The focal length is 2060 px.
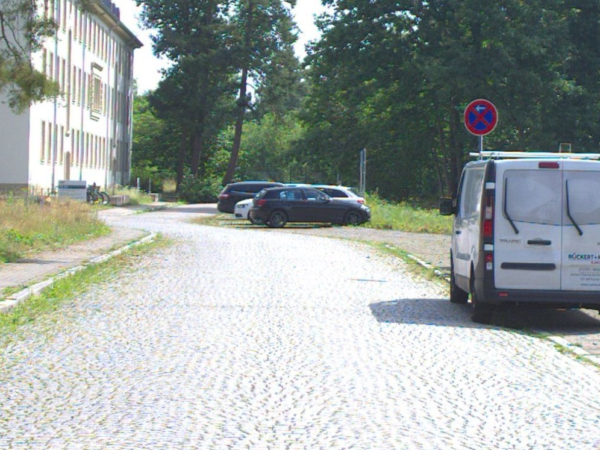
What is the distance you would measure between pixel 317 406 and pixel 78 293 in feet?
42.9

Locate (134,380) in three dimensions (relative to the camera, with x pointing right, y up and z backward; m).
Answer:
(-1.23, -1.15, -15.41)

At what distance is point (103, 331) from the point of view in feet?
65.8

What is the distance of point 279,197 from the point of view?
238 feet

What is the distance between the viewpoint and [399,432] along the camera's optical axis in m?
12.8

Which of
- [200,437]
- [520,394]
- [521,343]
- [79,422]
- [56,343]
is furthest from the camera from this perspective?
[521,343]

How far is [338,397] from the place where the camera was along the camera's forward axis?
14480 millimetres

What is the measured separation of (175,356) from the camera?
17.4 metres

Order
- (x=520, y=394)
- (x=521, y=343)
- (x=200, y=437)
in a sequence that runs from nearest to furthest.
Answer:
(x=200, y=437)
(x=520, y=394)
(x=521, y=343)

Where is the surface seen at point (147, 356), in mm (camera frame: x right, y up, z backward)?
(-1285, -1106, -17440)

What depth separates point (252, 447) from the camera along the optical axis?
38.9 ft

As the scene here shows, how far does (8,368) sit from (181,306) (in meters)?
7.88

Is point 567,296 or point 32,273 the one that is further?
point 32,273

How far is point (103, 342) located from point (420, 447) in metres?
7.26

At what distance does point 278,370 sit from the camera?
16465 mm

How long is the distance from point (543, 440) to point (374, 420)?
3.83 feet

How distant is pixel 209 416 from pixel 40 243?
2479cm

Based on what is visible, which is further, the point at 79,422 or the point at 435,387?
the point at 435,387

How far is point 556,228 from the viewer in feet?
76.8

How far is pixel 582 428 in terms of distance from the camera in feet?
44.6

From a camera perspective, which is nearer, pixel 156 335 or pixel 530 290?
pixel 156 335

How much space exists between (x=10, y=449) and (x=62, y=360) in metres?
5.30

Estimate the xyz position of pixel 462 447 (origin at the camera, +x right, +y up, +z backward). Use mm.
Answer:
(960, -1309, -12202)
